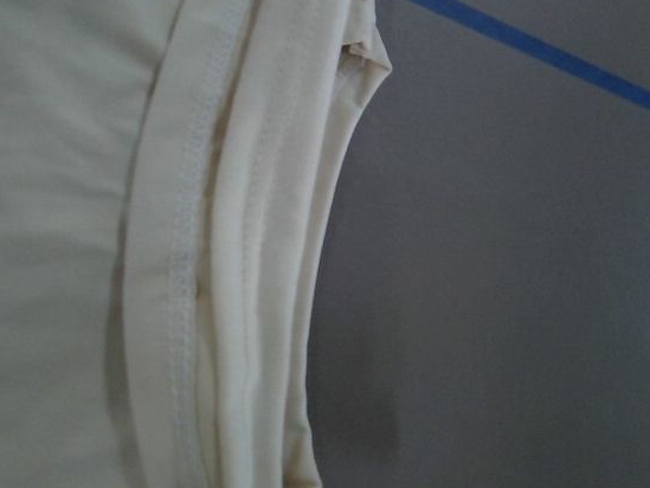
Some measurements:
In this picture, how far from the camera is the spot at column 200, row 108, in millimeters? Around 178 mm.
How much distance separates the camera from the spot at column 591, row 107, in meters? Depth: 0.257 m.
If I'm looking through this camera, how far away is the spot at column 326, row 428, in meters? The depth is 0.183 m.
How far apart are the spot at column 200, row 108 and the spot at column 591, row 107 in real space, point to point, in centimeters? Roughly 18.5 cm in a straight line.
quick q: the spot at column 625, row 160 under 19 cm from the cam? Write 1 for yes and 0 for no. 0
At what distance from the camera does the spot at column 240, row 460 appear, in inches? Estimated at 6.5 in.
